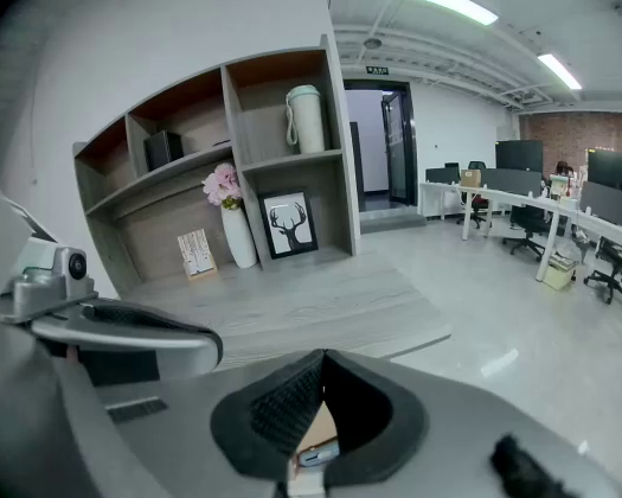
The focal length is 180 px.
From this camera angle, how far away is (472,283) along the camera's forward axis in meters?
1.209

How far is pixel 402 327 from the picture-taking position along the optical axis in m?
0.226

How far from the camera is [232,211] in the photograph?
48.6 cm

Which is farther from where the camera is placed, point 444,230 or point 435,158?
point 435,158

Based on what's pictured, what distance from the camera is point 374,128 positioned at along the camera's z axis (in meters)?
3.241

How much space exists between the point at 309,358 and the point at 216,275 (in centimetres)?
52.8

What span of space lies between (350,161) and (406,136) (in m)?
3.386

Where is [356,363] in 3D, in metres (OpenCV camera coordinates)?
(0.023, 0.061, 0.082)

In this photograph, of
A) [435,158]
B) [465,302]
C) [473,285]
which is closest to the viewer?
[465,302]

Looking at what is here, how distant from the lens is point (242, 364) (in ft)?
0.702

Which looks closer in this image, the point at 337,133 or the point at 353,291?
the point at 353,291

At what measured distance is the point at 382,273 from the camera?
38.0cm

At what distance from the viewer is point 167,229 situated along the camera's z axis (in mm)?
560

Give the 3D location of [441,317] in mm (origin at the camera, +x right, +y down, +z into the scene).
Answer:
(200, 103, 223)

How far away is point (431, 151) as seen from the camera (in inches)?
107.66

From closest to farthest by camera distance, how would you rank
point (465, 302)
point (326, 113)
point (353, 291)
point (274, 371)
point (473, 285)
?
point (274, 371), point (353, 291), point (326, 113), point (465, 302), point (473, 285)

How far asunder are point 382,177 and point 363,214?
46.55 inches

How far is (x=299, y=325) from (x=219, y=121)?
1.987 feet

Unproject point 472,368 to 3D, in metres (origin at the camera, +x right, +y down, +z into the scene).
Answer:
(0.847, 0.622, 0.609)

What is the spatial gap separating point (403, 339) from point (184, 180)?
69.3 centimetres

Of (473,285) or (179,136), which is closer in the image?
(179,136)

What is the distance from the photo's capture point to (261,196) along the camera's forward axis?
0.529 metres

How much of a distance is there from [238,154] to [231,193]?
0.323 feet
